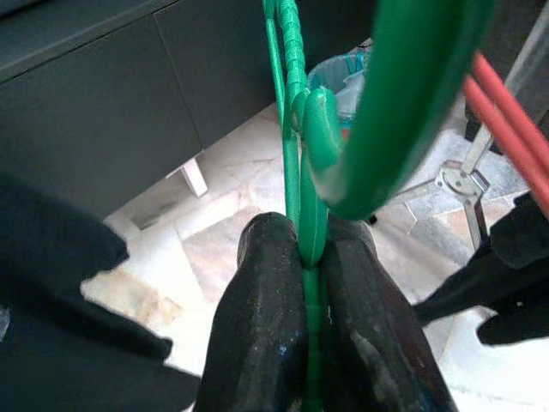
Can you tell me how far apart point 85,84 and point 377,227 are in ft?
2.284

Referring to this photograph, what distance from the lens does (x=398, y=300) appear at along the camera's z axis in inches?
2.46

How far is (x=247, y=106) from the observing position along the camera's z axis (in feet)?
2.741

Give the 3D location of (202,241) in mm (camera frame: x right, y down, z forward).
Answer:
(-212, 95, 906)

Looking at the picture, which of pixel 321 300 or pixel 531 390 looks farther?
pixel 531 390

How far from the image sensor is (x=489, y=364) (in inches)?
26.89

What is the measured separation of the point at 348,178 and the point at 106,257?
32.5 centimetres

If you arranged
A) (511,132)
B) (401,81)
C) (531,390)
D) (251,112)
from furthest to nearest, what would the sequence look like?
(251,112) > (531,390) > (511,132) > (401,81)

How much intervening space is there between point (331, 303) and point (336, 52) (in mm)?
987

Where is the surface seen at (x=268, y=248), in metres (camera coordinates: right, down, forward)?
(-0.003, 0.009, 0.071)

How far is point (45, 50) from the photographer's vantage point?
49.3 centimetres

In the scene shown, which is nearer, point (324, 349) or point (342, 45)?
point (324, 349)

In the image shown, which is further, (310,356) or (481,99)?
(481,99)

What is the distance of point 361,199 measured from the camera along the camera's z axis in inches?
2.39

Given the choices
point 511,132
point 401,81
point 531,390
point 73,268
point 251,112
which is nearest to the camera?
point 401,81

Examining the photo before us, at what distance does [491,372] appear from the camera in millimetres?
676

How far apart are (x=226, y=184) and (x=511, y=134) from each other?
0.894 meters

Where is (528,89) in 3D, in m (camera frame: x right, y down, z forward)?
(0.293, -0.139, 0.422)

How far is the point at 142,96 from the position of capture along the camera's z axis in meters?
0.629

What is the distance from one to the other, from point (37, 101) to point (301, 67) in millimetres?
570

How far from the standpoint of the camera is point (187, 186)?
102.1 centimetres

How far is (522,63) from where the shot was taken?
0.414 m

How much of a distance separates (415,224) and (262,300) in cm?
88.9
